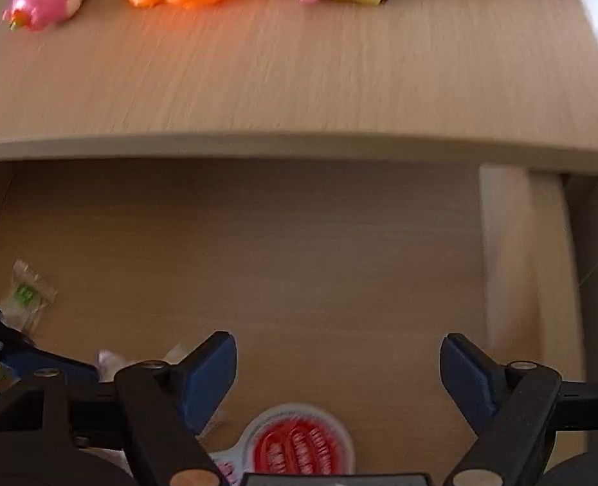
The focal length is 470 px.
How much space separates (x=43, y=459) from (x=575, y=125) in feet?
0.66

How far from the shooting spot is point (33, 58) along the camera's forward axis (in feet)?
0.78

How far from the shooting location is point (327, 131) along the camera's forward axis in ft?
0.60

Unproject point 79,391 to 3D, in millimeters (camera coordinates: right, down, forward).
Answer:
(-41, 28, 81)

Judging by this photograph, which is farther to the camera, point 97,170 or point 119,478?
point 97,170

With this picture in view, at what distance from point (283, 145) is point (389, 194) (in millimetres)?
116

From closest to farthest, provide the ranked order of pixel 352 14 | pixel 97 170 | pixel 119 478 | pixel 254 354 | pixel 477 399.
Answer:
1. pixel 119 478
2. pixel 477 399
3. pixel 352 14
4. pixel 254 354
5. pixel 97 170

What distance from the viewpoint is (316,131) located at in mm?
184

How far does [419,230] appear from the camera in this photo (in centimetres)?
27.6

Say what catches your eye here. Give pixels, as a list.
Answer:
- desk (267, 71)

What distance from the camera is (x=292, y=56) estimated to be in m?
0.20

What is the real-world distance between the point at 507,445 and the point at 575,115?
0.521 ft

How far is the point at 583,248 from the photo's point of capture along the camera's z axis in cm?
20.8

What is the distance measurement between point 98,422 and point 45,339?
0.787ft

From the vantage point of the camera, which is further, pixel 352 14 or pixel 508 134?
pixel 352 14

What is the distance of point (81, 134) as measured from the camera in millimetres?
202

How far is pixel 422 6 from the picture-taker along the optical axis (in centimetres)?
21.2

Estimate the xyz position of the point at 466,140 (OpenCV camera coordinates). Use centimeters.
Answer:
(6.4, -3.9, 17.5)
